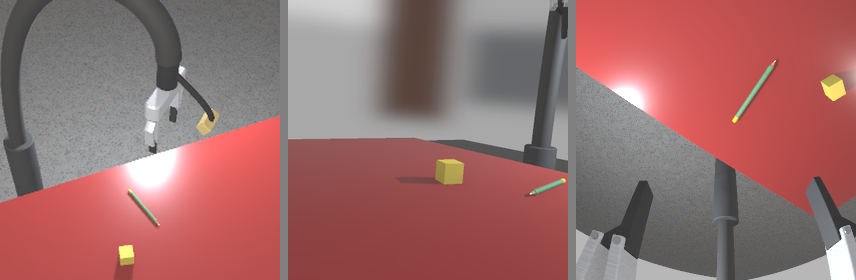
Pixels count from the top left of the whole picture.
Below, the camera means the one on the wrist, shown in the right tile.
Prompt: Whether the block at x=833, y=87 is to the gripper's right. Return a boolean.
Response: true

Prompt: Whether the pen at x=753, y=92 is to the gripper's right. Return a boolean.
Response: true

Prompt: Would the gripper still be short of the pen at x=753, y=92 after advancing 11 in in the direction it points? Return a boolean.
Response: false

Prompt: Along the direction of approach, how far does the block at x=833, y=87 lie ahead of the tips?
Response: about 19.4 cm

